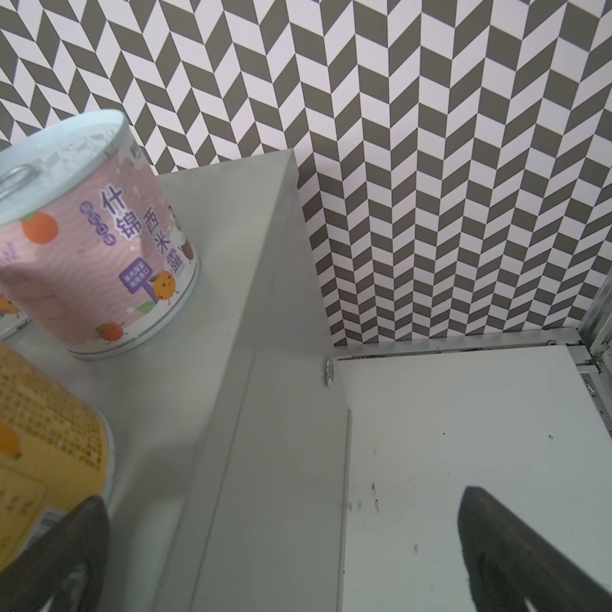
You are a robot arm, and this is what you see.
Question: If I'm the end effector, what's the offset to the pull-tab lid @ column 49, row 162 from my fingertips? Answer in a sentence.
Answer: For the tool tip to get to the pull-tab lid @ column 49, row 162, move it 7.5 cm left, 8.1 cm up and 6.7 cm forward.

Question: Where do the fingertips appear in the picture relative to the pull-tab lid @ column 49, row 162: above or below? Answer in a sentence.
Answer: In the picture, the fingertips are below the pull-tab lid @ column 49, row 162.

